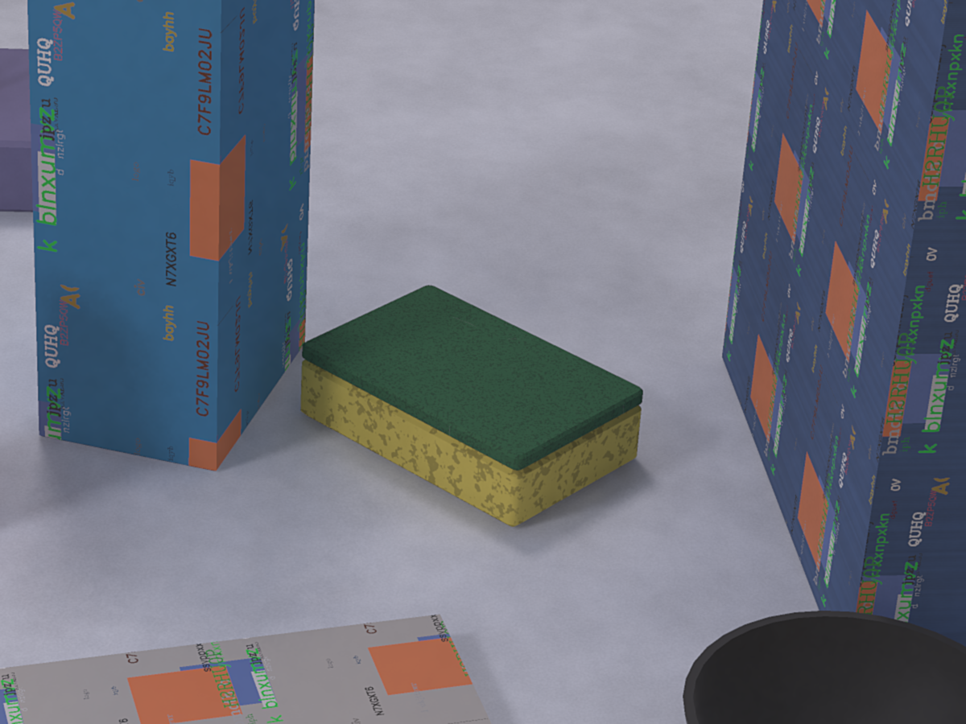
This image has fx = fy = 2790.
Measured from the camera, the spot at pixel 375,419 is 95.5 centimeters away.
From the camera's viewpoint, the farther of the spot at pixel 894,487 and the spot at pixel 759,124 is the spot at pixel 759,124.
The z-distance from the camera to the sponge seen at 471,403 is 94.1 centimeters.
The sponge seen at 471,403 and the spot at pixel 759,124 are 14.3 centimeters apart.
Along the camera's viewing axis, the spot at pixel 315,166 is 115.5 centimeters out.
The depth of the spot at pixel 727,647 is 82.3 centimeters.
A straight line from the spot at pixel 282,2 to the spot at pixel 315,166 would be 23.5 centimeters long.
